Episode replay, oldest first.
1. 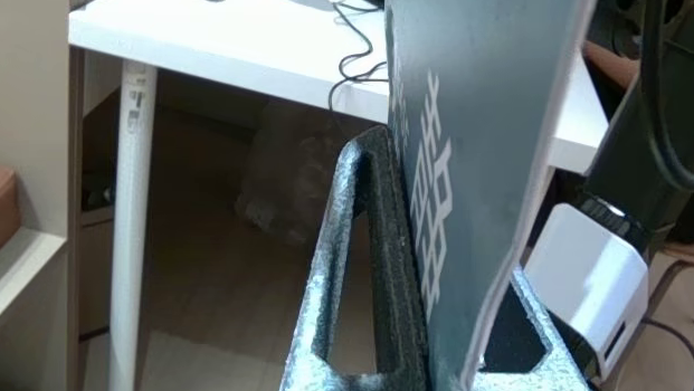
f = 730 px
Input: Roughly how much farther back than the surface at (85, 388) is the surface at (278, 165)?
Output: around 1.4 ft
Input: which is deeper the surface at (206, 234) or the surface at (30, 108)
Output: the surface at (206, 234)
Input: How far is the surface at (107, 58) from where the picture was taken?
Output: around 2.8 ft
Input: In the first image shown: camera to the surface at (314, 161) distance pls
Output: around 5.3 ft
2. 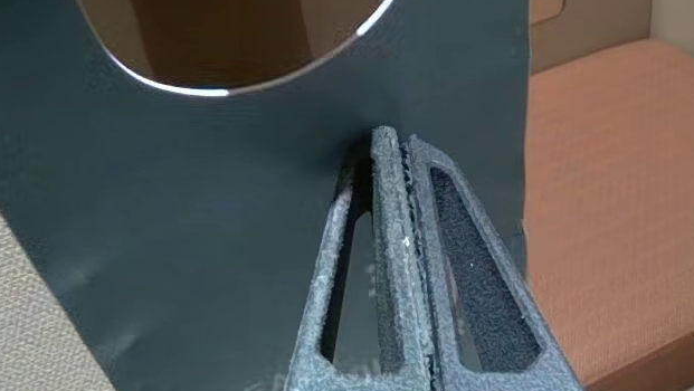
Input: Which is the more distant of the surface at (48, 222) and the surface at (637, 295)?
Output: the surface at (637, 295)
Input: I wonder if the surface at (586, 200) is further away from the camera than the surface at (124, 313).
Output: yep
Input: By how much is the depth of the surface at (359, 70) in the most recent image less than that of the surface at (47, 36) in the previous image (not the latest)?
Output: 2.2 ft
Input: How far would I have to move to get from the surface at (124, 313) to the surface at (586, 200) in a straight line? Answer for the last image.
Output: around 2.2 ft
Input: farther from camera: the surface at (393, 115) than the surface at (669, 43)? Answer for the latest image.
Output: nope
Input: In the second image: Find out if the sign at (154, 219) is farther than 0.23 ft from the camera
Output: yep
